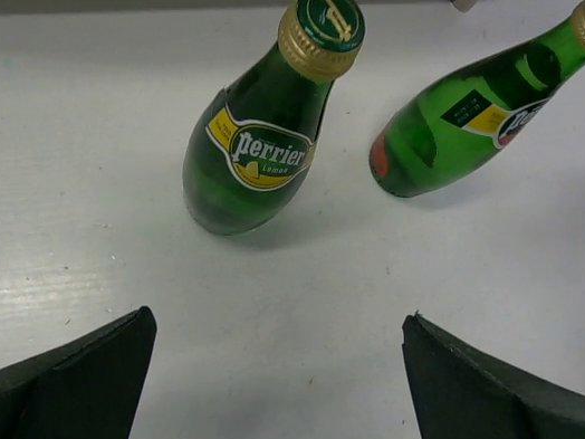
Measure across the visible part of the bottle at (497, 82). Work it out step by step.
Actual size: about 4.4 cm
Endpoints: (481, 60), (527, 121)
Size in the image = sqrt((527 - 481)^2 + (121 - 60)^2) = 76 px
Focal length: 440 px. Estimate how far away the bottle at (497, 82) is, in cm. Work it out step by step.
Distance from the camera = focal length * actual size / size in the image = 440 * 4.4 / 76 = 25.5 cm
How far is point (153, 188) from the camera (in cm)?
29.9
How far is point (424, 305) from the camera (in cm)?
35.6
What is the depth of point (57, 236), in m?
0.273
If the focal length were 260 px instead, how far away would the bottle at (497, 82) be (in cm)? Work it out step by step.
Distance from the camera = focal length * actual size / size in the image = 260 * 4.4 / 76 = 15.1 cm
